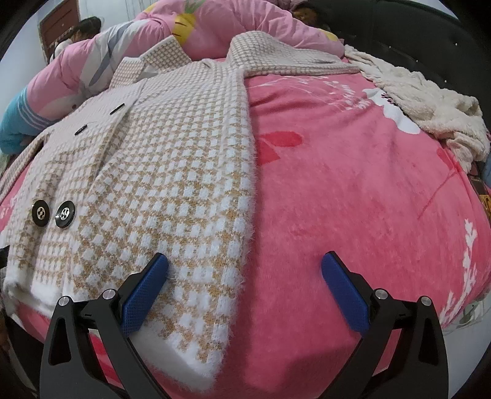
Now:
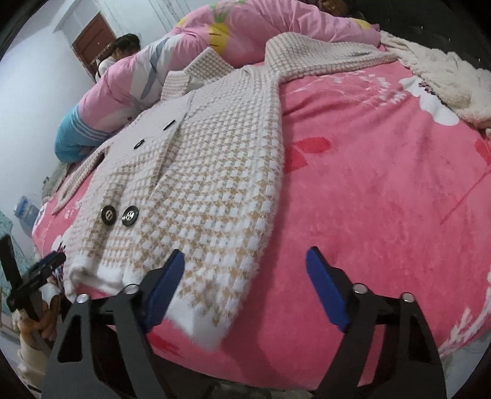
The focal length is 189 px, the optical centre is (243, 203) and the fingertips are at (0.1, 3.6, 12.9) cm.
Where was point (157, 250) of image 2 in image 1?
[101, 262]
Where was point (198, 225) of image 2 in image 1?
[153, 228]
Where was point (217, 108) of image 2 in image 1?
[172, 95]
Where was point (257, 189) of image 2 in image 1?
[230, 182]
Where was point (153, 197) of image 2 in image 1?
[94, 190]
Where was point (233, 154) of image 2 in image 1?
[193, 142]
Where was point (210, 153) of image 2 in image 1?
[164, 140]
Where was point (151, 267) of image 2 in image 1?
[96, 285]
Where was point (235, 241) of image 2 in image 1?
[208, 249]
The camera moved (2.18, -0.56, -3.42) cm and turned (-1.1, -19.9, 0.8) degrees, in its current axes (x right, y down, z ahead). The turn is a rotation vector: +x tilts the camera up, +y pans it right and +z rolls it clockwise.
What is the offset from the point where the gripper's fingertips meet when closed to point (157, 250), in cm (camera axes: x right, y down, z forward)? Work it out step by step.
Match in image 1: (101, 262)
Lens distortion: too large to triangulate
Depth ≈ 15.2 cm
Right of the camera ≈ -7.7 cm
Down from the camera ≈ 4.3 cm
Offset = (right, down, depth) - fingertips = (-7.7, 4.3, 15.2) - (0.1, 3.6, 12.9) = (-7.8, 0.7, 2.3) cm
Between the fingers? no
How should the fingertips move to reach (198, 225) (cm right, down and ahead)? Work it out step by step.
Match in image 1: (153, 228)
Lens distortion: too large to triangulate
Depth ≈ 15.9 cm
Right of the camera = (x - centre x) × depth / focal length = (198 - 243) × 15.9 / 189 = -3.8 cm
Down from the camera = (y - centre y) × depth / focal length = (225 - 203) × 15.9 / 189 = 1.9 cm
Offset = (right, down, depth) - fingertips = (-3.8, 1.9, 15.9) - (0.1, 3.6, 12.9) = (-3.9, -1.7, 3.0) cm
Between the fingers? no
